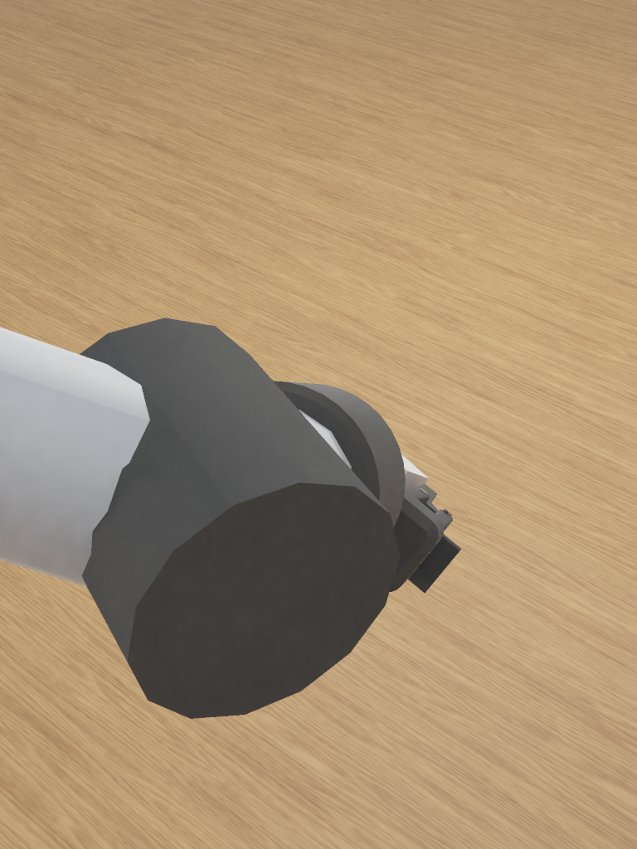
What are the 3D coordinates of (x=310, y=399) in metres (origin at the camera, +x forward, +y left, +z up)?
(0.393, 0.003, 0.008)

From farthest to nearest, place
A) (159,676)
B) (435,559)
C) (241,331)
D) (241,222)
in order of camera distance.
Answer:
(241,222) → (241,331) → (435,559) → (159,676)

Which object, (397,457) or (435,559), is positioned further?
(435,559)

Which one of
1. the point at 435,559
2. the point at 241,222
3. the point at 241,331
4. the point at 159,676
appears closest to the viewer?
the point at 159,676

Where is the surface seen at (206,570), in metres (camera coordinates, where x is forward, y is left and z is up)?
(0.281, 0.027, -0.035)

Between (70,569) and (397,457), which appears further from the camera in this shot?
(397,457)

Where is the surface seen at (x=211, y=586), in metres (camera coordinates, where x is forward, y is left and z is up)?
(0.285, 0.026, -0.039)

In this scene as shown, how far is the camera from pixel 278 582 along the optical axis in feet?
0.971

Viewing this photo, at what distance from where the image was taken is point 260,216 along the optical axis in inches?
116.59

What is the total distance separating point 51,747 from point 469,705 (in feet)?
1.979

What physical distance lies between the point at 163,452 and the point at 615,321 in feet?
7.891

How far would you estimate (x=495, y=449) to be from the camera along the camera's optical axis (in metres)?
2.217

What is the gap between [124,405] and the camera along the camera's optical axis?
0.303 meters

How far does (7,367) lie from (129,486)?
0.043 m

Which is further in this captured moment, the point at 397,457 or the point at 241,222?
the point at 241,222

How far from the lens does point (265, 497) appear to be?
10.91 inches

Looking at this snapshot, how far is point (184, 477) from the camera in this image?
0.285 meters

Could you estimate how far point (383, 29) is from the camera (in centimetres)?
409.3

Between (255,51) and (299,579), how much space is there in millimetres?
3825

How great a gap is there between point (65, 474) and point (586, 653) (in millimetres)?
1630

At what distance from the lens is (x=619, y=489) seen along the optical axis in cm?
212.9

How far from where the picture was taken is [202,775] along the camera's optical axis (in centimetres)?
162.9

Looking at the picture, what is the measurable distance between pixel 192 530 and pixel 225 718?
1.493 m
